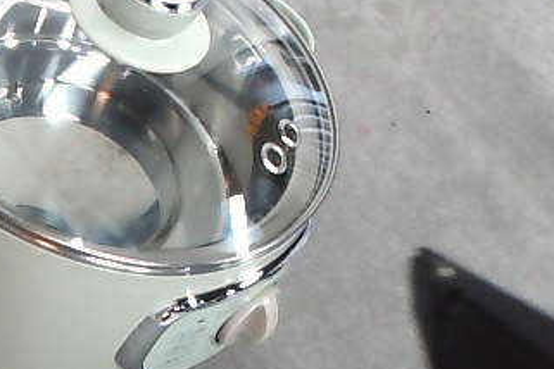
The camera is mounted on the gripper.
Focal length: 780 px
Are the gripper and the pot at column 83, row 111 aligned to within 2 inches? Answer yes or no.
no
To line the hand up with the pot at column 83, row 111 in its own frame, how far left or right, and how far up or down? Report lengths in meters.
left by 0.071 meters, down by 0.099 meters
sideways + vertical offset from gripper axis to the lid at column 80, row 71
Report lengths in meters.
left by 0.071 meters, down by 0.070 meters
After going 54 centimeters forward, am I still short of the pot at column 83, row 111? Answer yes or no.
no
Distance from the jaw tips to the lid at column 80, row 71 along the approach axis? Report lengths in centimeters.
approx. 35.2 centimeters
